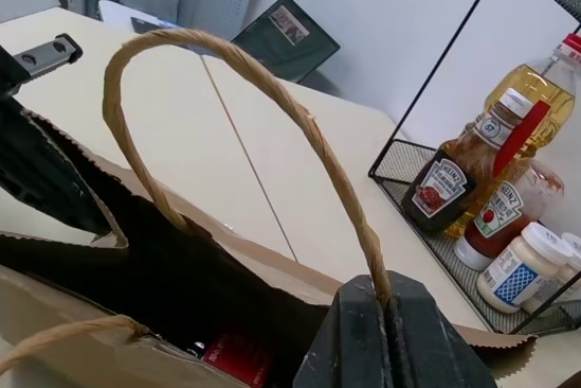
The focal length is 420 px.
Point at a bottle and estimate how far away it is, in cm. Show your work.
Pixel: (458, 174)
Endpoints: (416, 225), (522, 96)
Apparent size = sqrt((522 - 416)^2 + (225 - 96)^2) = 167 px
Physical size: about 18.7 cm
Depth = focal length * physical size / apparent size = 420 * 18.7 / 167 = 47.0 cm
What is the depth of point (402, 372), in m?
0.063
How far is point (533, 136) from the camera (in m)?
0.473
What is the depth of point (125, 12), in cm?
100.6
